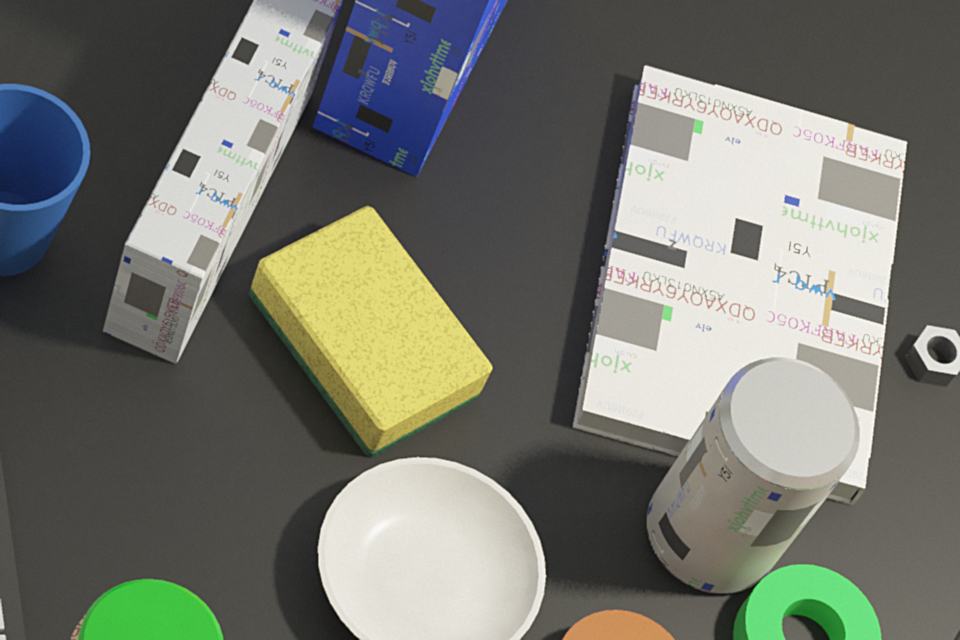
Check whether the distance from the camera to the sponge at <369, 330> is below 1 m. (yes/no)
no
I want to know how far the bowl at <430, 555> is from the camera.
about 1.33 m
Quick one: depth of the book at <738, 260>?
about 1.43 m
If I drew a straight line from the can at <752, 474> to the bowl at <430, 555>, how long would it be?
about 0.16 m
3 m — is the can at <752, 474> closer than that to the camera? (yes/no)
yes
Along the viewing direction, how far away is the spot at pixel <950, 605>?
about 1.39 m
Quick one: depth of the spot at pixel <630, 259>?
about 1.42 m
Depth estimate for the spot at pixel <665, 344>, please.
about 1.40 m
